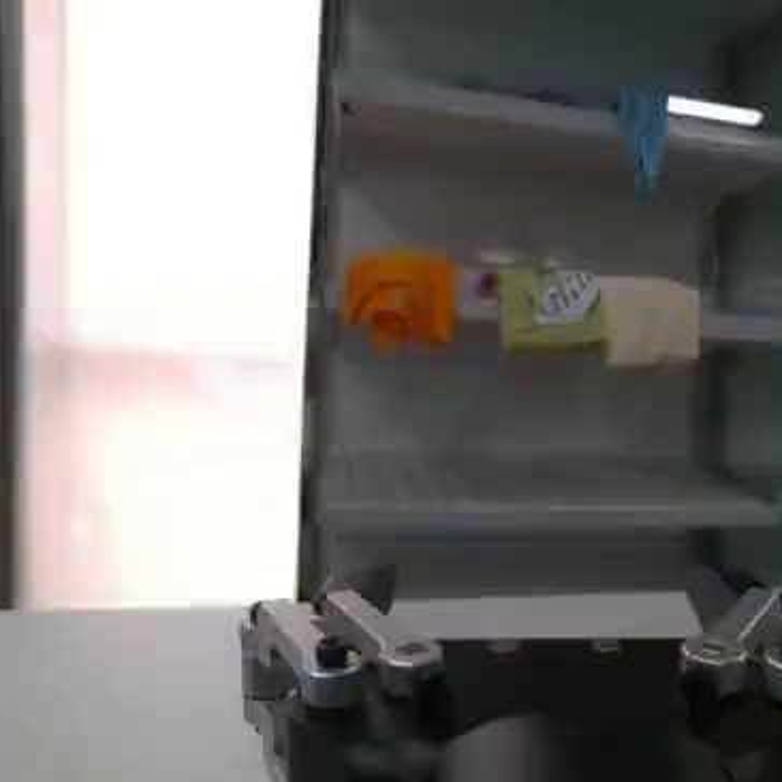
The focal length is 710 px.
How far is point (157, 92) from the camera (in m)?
1.582
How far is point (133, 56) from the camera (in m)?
1.572
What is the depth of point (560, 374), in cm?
163.0
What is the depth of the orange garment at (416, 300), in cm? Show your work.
Actual span ≈ 17.2 cm
Opposite edges: (347, 300), (454, 300)
Apparent span = 454 − 347 = 107 px
Distance from the camera = focal length × actual span ÷ apparent span = 710 × 17.2 ÷ 107 = 114.1 cm
